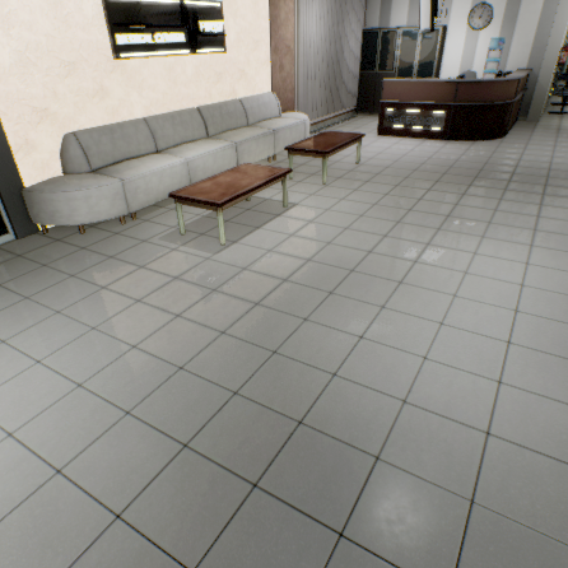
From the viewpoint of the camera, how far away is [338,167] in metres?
7.70

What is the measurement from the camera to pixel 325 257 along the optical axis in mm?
4482

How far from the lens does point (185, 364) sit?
118 inches

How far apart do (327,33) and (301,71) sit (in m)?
1.55

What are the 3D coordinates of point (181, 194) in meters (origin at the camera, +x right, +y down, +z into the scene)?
(-1.21, -1.05, 4.82)

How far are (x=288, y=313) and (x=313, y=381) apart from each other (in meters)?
0.86

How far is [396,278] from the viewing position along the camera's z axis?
4061mm

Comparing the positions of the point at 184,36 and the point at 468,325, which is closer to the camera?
the point at 468,325

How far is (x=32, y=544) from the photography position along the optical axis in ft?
6.16

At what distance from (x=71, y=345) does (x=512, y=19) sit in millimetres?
12529

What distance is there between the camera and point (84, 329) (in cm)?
340

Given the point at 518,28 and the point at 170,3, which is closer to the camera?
the point at 170,3

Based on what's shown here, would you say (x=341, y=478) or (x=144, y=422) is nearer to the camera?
(x=341, y=478)

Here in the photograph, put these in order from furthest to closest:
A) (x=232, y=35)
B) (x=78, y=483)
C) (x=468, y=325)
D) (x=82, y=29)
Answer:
(x=232, y=35) > (x=82, y=29) > (x=468, y=325) > (x=78, y=483)

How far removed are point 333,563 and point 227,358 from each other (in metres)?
1.57

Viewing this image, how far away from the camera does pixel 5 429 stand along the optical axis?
2.48 m

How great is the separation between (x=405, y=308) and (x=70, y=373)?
275cm

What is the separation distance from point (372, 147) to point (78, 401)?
812 cm

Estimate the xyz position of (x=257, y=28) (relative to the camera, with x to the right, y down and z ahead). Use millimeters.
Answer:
(-525, -4964, 8181)

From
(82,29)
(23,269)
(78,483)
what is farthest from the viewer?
(82,29)

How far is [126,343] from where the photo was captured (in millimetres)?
3226

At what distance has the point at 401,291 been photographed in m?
3.85

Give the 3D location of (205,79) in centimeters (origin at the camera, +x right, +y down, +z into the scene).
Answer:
(-139, -357, 729)
